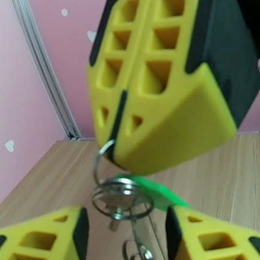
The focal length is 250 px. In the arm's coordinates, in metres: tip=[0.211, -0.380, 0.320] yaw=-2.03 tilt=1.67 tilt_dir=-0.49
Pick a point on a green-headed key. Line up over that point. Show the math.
Green-headed key: pixel (158, 195)
Where the gripper would land: (133, 215)
Offset right in the picture ≈ 0.013 m
Offset up in the picture ≈ -0.003 m
Picture right, in the arm's axes = (cos(yaw), sin(yaw)) = (cos(-2.03), sin(-2.03)) = (-0.443, -0.896)
Picture up, in the arm's axes = (-sin(yaw), cos(yaw)) = (0.896, -0.443)
Move = offset right × picture right + offset up × picture up = 0.013 × (-0.443, -0.896) + (-0.003) × (0.896, -0.443) = (-0.008, -0.010) m
Goal = tip + move = (0.211, -0.380) + (-0.008, -0.010) = (0.203, -0.390) m
Distance to move = √((-0.008)² + (-0.010)²) = 0.013 m
Lined up before the move (within 0.02 m)? 0.013 < 0.02, so yes
